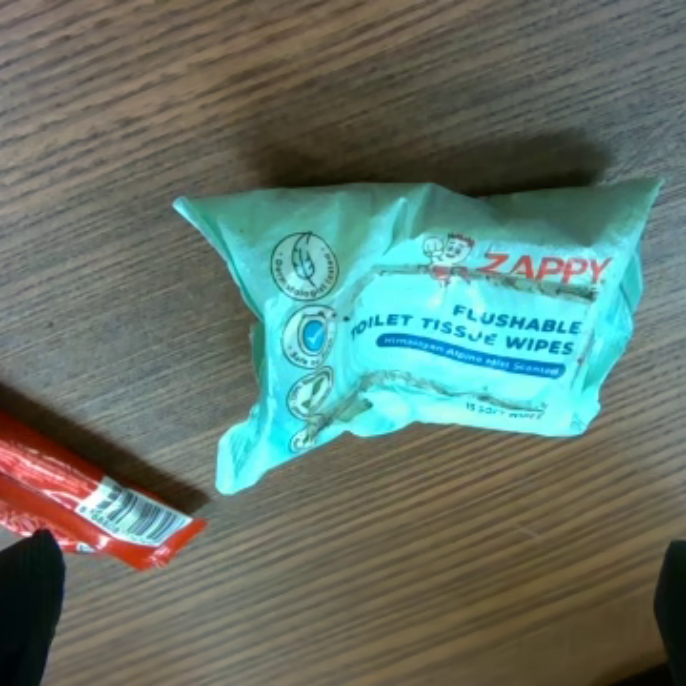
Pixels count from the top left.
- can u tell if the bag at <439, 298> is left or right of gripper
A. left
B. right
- B
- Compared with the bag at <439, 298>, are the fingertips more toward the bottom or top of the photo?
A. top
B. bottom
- B
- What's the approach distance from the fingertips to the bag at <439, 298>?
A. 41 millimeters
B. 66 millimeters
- B
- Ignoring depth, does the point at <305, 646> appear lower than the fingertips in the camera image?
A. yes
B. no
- A
